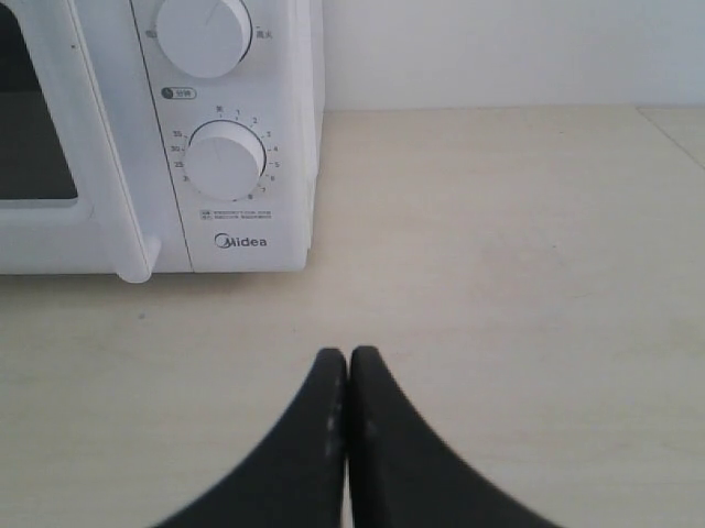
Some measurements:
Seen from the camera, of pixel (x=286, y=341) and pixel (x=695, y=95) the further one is pixel (x=695, y=95).
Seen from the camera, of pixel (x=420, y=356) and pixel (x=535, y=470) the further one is pixel (x=420, y=356).
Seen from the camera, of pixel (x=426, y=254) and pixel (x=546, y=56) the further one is pixel (x=546, y=56).
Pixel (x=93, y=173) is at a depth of 30.6 cm.
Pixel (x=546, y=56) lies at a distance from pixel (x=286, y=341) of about 46.3 cm.
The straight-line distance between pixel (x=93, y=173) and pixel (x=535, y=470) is 28.4 cm.
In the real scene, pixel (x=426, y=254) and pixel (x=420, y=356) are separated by 10.7 cm, point to point.
